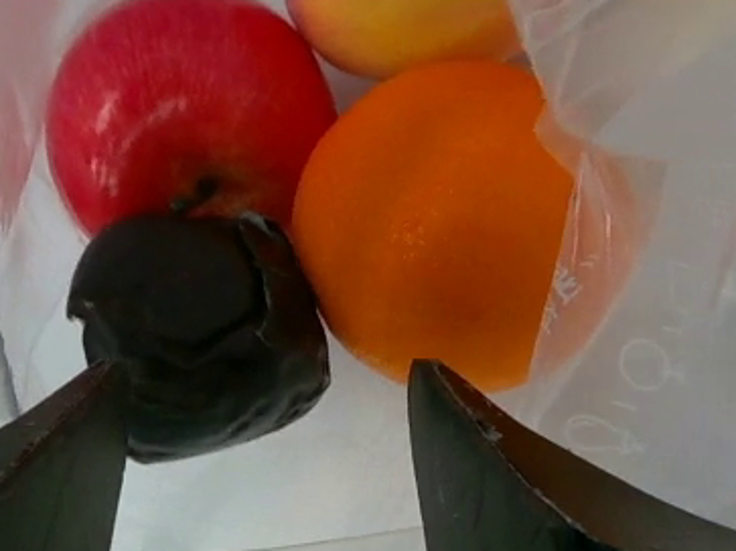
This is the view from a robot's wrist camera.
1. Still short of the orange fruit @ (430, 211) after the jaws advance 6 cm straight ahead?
no
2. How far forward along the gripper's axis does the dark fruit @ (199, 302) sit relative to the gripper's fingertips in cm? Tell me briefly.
The dark fruit @ (199, 302): 1.7 cm.
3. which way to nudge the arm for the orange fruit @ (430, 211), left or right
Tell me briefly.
For the orange fruit @ (430, 211), it's right.
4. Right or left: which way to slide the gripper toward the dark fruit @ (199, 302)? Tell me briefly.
Left.
